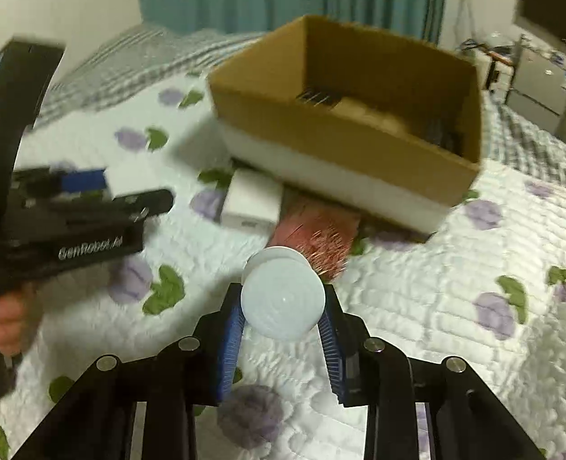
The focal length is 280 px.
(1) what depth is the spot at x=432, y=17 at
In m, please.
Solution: The depth is 1.338 meters.
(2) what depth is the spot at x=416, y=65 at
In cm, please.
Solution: Its depth is about 26.0 centimeters.
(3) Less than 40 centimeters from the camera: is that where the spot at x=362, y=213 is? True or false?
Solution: true
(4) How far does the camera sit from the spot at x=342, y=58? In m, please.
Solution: Around 0.305 meters.
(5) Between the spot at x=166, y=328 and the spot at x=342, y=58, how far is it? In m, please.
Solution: roughly 0.360 meters
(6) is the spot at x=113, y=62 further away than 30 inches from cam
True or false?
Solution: false
